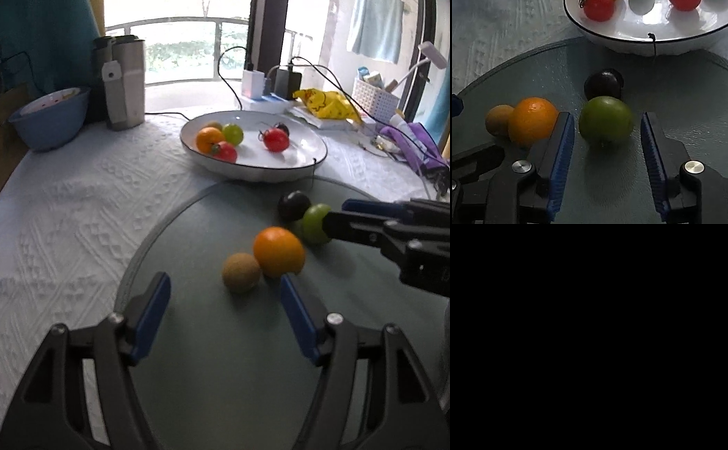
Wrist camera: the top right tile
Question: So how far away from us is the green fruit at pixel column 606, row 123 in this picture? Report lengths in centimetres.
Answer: 14.6 cm

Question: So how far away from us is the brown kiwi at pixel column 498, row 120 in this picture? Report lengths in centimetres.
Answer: 17.2 cm

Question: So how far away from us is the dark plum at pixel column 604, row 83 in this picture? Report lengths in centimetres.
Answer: 16.1 cm

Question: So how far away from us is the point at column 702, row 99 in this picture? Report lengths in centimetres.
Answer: 16.2 cm

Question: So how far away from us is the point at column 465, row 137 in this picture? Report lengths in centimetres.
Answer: 20.0 cm

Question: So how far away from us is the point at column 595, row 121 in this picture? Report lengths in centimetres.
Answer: 14.7 cm

